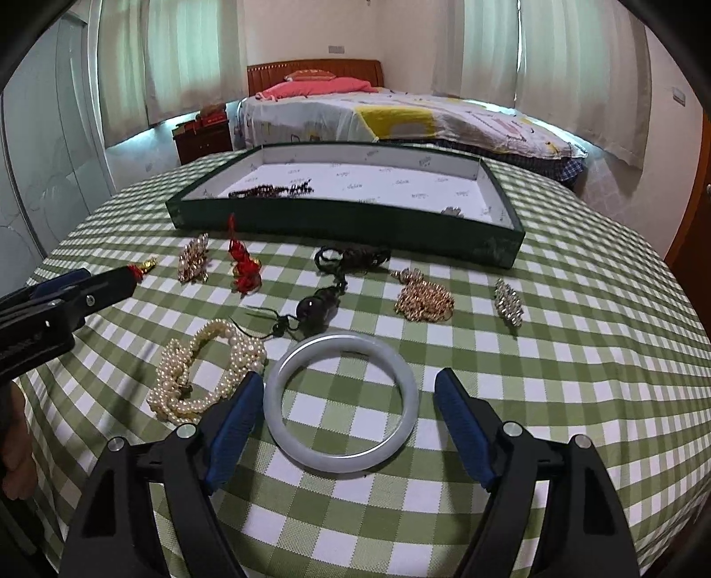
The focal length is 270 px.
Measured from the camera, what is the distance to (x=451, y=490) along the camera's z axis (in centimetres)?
8.8

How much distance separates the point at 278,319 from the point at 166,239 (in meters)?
0.194

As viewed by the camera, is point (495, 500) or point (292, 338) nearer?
point (495, 500)

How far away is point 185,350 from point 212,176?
251 millimetres

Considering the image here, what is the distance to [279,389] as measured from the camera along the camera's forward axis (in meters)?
0.120

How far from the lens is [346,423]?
11.4cm

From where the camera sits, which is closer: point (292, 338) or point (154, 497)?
point (154, 497)

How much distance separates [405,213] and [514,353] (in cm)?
11.5

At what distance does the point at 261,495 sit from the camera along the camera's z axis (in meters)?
0.088

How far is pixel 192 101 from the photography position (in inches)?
60.49

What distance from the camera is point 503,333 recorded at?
5.67 inches

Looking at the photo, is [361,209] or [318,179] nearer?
[361,209]

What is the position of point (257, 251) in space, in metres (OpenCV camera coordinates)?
(-0.072, -0.044, 0.208)

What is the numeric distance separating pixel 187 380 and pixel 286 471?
7.4 centimetres

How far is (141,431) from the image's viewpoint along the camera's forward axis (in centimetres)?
10.2

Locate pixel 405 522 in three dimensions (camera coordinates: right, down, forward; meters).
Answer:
(0.023, 0.085, 0.080)

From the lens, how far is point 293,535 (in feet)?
0.251
